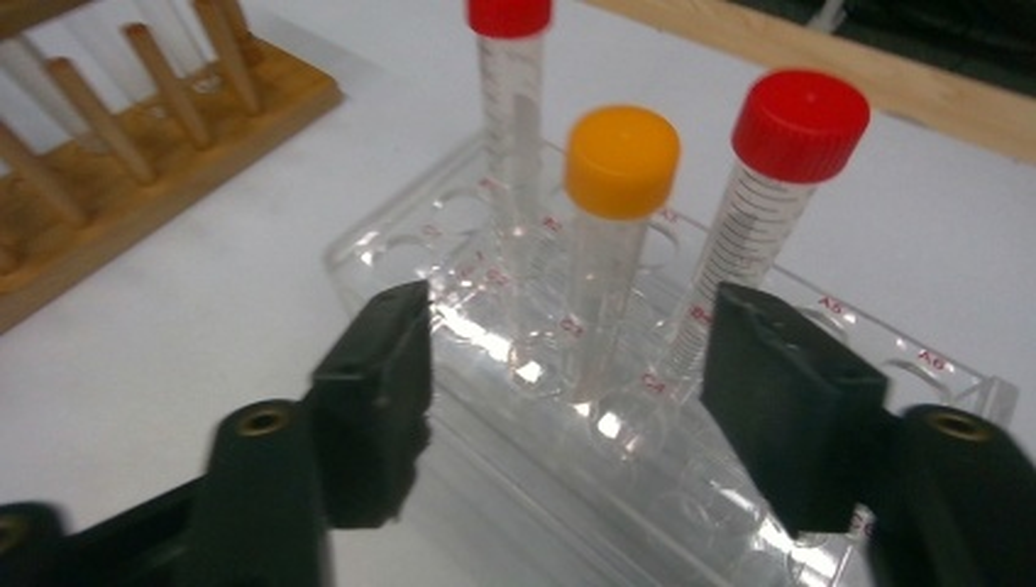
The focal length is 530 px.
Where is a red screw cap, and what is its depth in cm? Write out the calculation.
Pixel: (805, 118)
Endpoints: (746, 99), (851, 151)
Span in the image = √((851 - 746)² + (151 - 99)²) = 117 px
Actual span ≈ 2.0 cm
Distance = focal length × actual span / span in the image = 530 × 2.0 / 117 = 9.1 cm
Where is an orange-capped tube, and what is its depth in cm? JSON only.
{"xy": [624, 140], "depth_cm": 9.6}
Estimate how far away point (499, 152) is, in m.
0.15
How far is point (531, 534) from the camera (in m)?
0.17
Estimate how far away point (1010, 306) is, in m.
0.22
